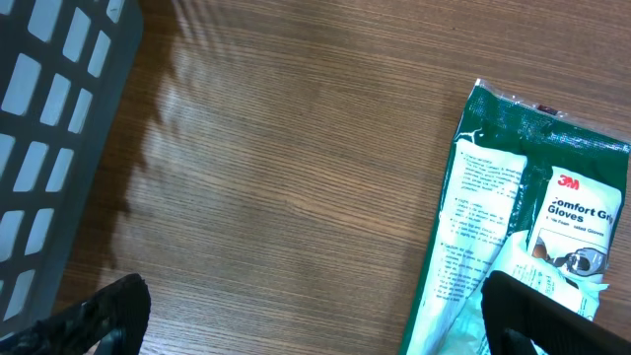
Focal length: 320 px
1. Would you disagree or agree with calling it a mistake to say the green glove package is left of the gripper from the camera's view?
agree
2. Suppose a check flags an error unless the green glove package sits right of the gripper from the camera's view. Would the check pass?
yes
